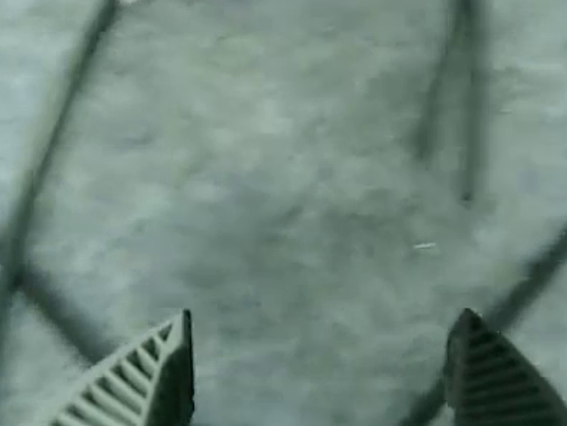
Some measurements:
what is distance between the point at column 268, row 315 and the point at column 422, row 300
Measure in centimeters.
Roughly 3 centimeters.
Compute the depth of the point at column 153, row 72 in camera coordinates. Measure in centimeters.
Roughly 13 centimeters.
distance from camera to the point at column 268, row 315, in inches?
Roughly 5 inches.
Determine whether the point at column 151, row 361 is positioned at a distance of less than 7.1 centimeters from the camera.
No.
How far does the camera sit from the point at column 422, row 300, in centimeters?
Roughly 14 centimeters.
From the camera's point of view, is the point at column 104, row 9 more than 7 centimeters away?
Yes.
